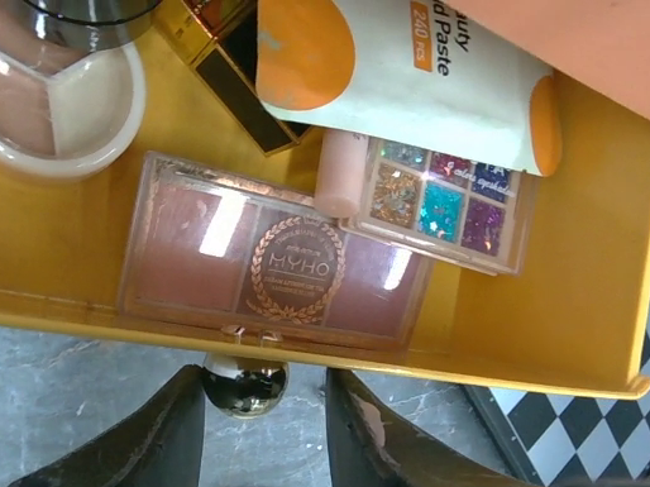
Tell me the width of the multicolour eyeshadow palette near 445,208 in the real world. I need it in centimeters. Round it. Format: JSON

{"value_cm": 3}

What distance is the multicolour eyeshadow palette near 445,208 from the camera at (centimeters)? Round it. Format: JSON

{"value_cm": 18}

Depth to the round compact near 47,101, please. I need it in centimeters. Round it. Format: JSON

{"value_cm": 17}

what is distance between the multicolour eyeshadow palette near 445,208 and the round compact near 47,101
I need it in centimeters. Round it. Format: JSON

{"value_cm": 13}

